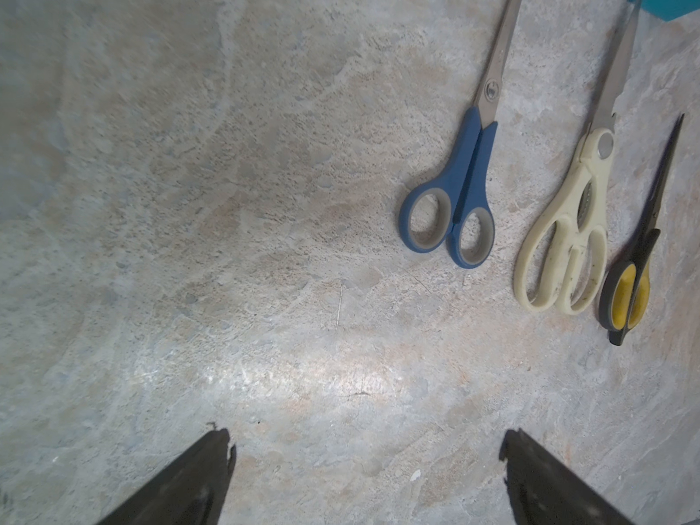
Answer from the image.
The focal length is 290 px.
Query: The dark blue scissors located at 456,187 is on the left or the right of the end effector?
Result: right
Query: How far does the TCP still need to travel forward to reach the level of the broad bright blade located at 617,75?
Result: roughly 16.4 cm
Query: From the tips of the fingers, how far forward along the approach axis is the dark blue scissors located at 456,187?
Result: roughly 10.2 cm
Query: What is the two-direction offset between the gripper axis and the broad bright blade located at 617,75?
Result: 16.2 cm right; 11.0 cm up
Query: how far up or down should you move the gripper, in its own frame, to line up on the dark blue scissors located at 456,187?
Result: 5.5 cm up
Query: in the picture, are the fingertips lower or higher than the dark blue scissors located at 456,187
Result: lower
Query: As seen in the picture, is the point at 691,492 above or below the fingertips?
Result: below
